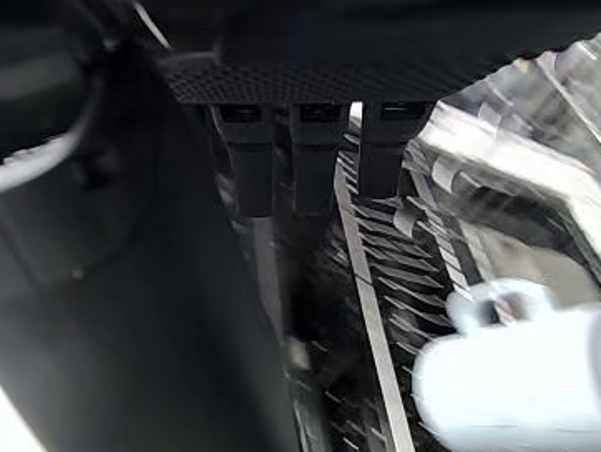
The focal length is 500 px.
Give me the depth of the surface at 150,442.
65 mm.
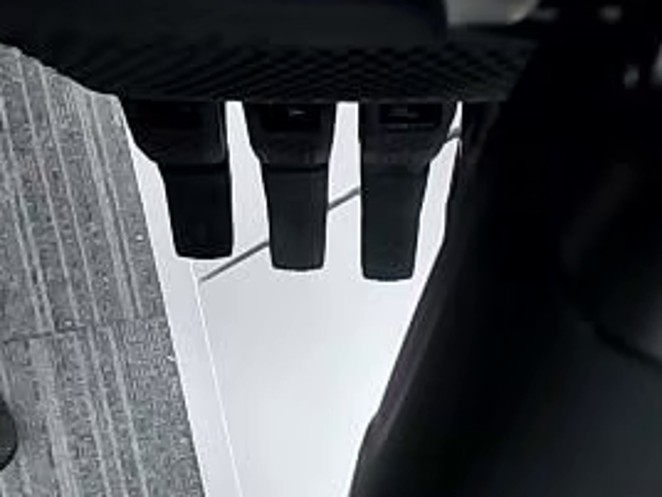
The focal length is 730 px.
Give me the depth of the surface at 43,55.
66 mm.
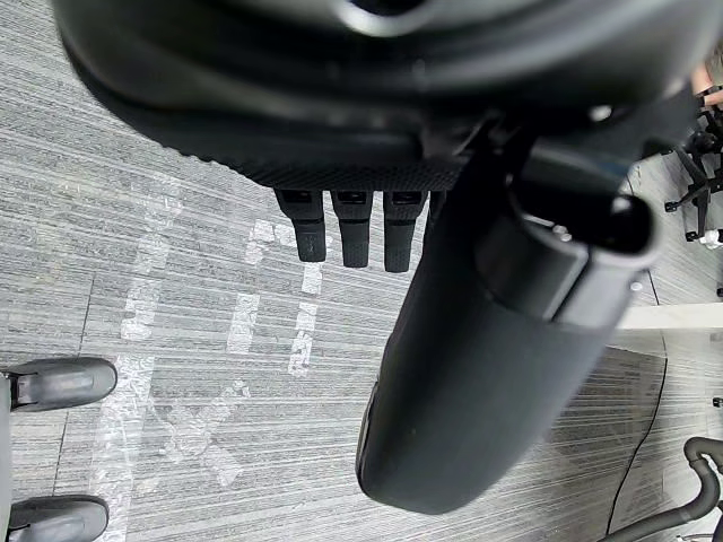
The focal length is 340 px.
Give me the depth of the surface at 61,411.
471 mm.
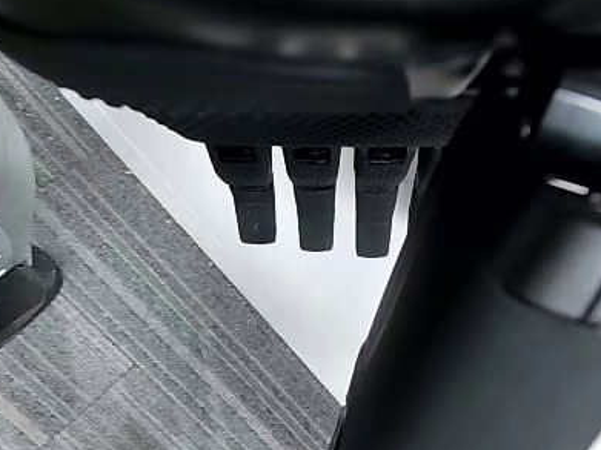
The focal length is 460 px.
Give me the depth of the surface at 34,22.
52 mm.
